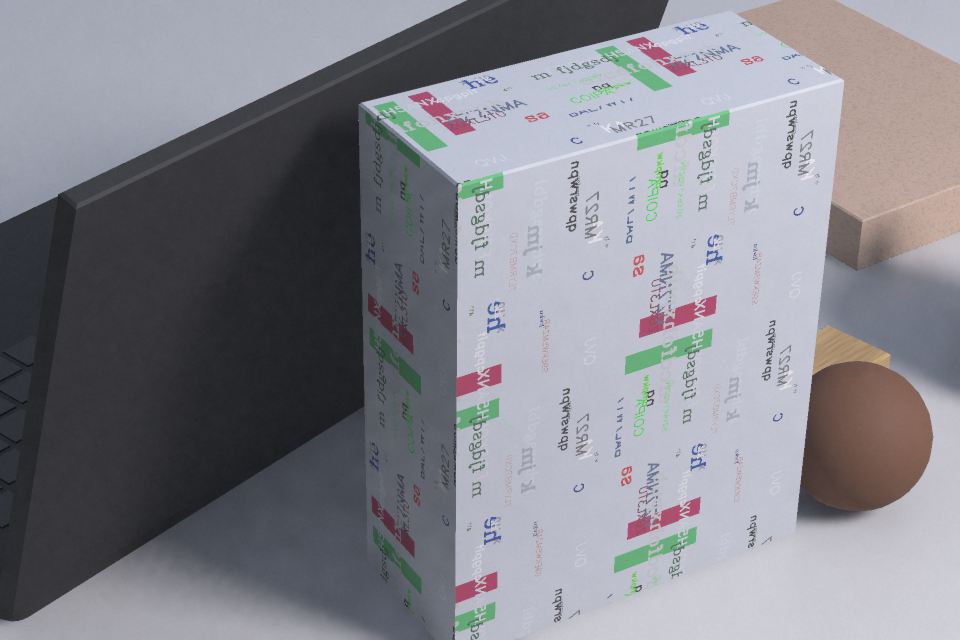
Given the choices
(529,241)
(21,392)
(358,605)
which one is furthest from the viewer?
(21,392)

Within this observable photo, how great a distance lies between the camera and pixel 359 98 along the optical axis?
0.738 m

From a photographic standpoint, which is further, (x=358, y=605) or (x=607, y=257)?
(x=358, y=605)

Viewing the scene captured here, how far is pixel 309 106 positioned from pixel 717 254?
145 mm

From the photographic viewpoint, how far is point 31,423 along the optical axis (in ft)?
2.345

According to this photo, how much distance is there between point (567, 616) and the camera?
2.590ft

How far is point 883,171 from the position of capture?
102.2 centimetres

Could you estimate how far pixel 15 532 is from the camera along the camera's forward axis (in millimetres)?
752

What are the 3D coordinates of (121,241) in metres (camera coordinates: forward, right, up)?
(0.678, -0.110, 0.024)

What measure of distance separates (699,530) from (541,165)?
0.184 metres

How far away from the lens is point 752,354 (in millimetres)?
775

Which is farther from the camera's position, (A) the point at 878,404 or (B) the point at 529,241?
(A) the point at 878,404

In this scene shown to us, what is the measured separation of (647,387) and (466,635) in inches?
4.19

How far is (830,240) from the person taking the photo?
100.6 centimetres

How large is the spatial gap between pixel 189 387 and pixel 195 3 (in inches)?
19.95

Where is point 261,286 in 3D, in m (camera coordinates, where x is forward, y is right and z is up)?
(0.767, -0.076, 0.012)

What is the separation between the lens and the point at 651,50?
751 mm
